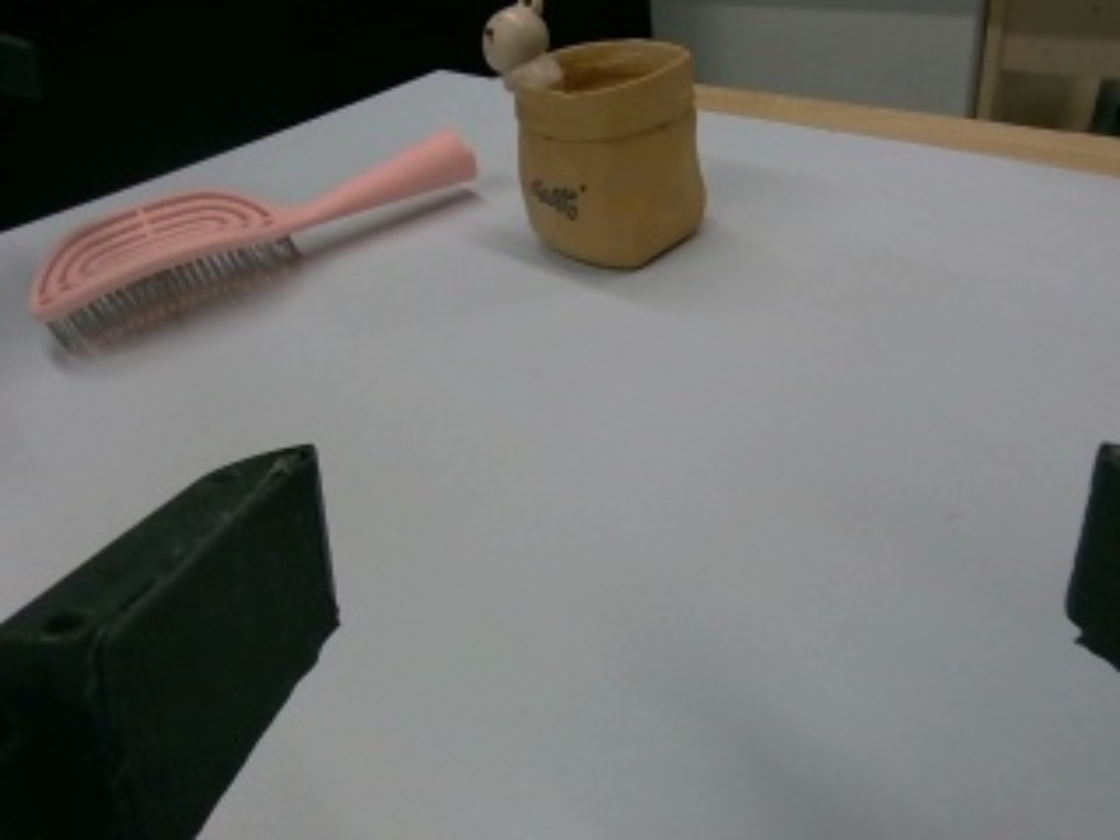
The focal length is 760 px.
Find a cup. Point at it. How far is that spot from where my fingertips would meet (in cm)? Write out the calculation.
Where the fingertips would meet: at (688, 463), depth ~ 11.2 cm
Cup: at (610, 148), depth ~ 29.8 cm
Forward = object depth - fingertip depth = 29.8 - 11.2 = 18.6 cm
Right of the fingertips ~ -1.6 cm
Down from the fingertips ~ -11.3 cm
Distance = sqrt(forward**2 + right**2 + down**2) = sqrt(18.6**2 + (-1.6)**2 + (-11.3)**2) = 21.8 cm
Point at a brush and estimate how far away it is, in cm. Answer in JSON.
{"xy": [169, 246], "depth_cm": 35.2}
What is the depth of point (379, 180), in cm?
39.6
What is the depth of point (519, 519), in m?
0.225
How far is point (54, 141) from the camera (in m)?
1.052
